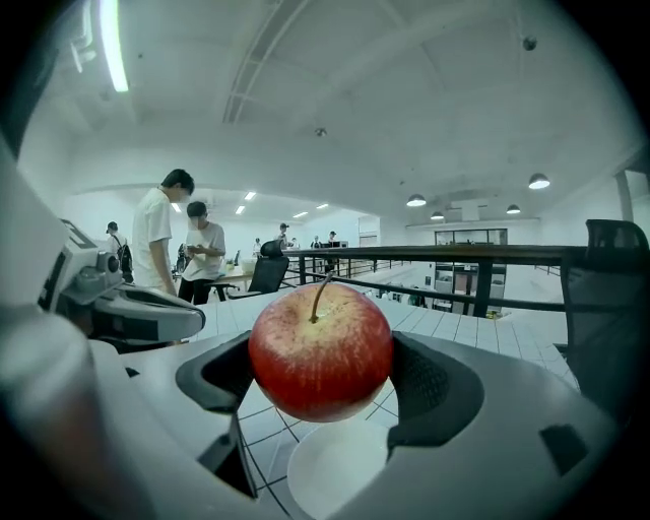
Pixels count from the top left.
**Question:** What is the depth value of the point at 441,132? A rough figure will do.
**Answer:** 222cm

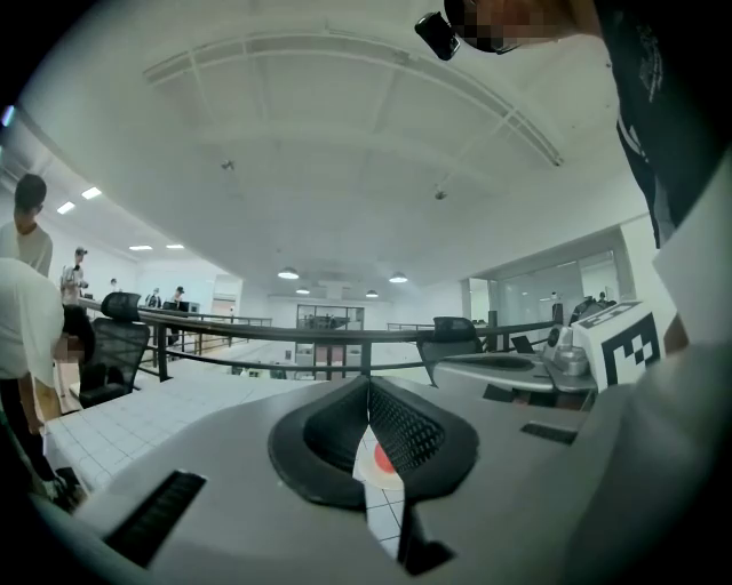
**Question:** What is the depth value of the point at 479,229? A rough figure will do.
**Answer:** 343cm

